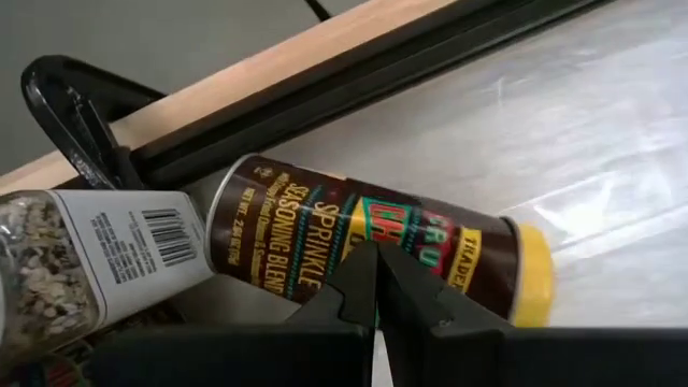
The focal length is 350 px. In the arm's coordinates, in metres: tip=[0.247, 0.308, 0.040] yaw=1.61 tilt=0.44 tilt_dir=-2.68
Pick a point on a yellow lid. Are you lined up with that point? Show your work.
Yellow lid: at (524, 304)
Where the gripper would land: (389, 244)
Gap right in the image ≈ 0.042 m
Gap up in the image ≈ -0.014 m
Image right, in the arm's axes = (cos(yaw), sin(yaw)) = (cos(1.61), sin(1.61)) = (-0.039, 0.999)
Image up, in the arm's axes = (-sin(yaw), cos(yaw)) = (-0.999, -0.039)
Move = gap right * image right + gap up * image up = 0.042 * (-0.039, 0.999) + (-0.014) * (-0.999, -0.039) = (0.012, 0.043) m
Target = tip + move = (0.247, 0.308) + (0.012, 0.043) = (0.259, 0.351) m
Distance to move = sqrt(0.012^2 + 0.043^2) = 0.045 m
Lined up (within 0.02 m)? 0.045 >= 0.02, so no
